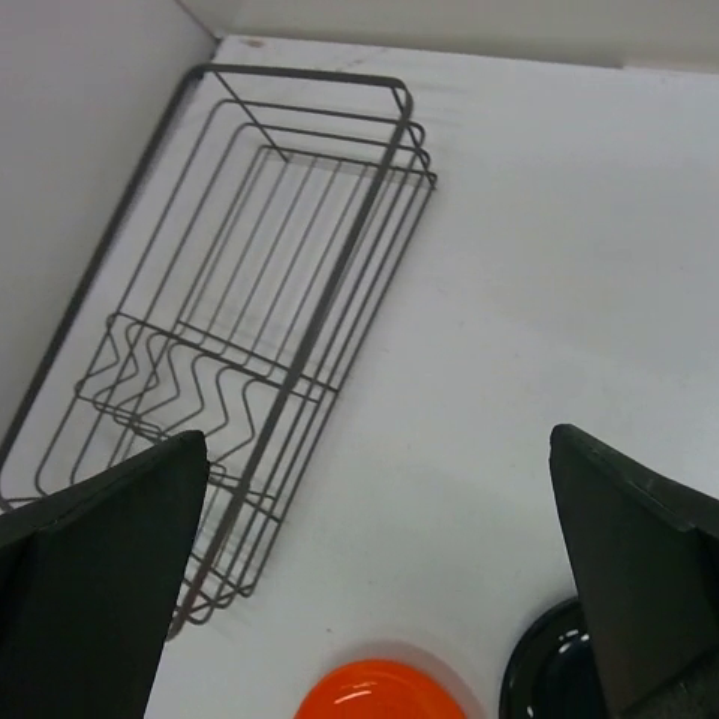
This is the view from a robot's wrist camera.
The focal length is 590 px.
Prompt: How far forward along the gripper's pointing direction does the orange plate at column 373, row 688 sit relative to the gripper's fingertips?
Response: ~0.5 cm

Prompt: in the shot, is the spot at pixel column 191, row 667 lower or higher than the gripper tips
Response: lower

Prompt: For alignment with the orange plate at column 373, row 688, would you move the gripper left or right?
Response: left

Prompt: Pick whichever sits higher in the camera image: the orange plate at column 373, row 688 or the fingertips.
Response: the fingertips

